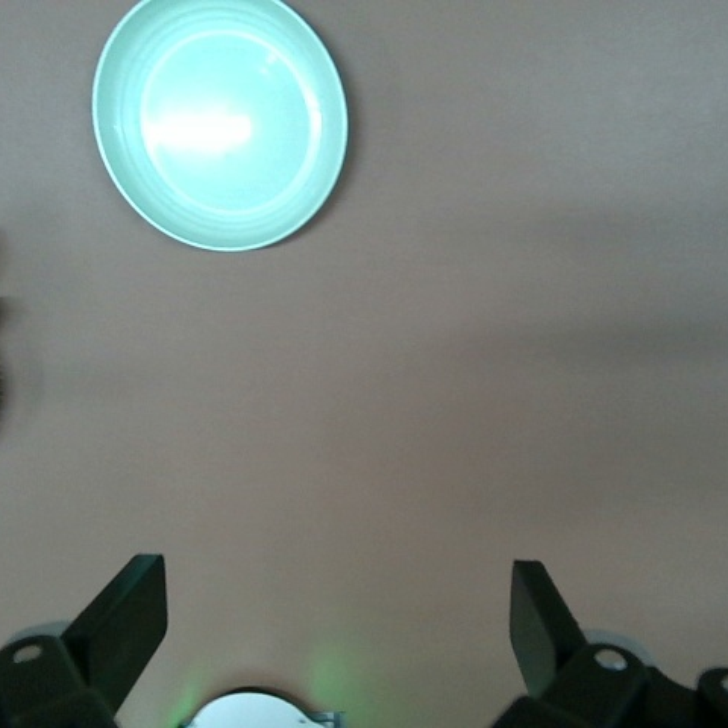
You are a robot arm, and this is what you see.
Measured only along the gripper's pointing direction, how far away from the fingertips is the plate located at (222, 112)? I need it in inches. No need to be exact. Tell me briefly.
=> 13in in the pointing direction.
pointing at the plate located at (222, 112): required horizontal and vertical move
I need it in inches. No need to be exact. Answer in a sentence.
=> Slide 5in left and 10in up.
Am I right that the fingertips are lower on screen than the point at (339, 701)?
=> No.
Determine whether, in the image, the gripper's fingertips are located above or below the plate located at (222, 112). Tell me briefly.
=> In the image, the gripper's fingertips are below the plate located at (222, 112).
